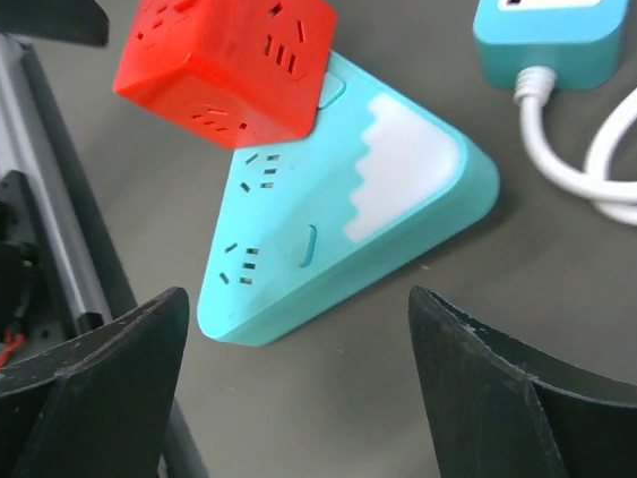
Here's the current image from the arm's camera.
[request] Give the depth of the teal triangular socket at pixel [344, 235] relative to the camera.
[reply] about 157 mm
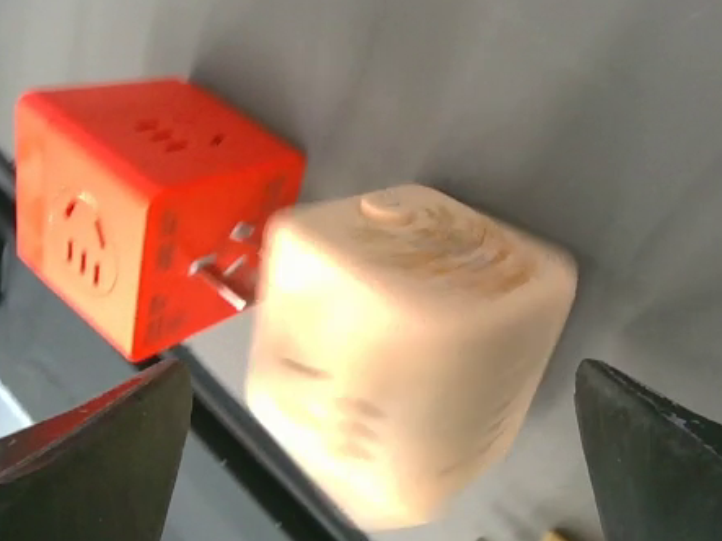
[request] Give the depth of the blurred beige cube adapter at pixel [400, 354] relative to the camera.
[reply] about 126 mm
